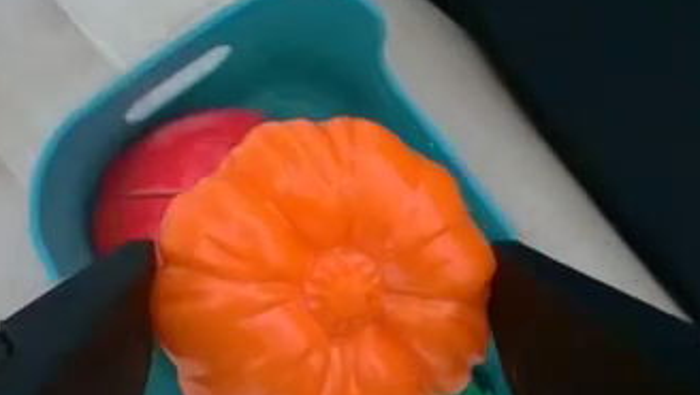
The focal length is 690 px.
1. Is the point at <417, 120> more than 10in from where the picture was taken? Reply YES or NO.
NO
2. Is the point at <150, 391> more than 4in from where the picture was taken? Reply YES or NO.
YES
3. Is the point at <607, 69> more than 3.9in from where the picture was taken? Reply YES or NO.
YES
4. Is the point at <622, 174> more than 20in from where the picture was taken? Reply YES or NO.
NO
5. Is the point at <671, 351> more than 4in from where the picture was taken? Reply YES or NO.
NO
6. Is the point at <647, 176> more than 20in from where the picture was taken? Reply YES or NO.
NO
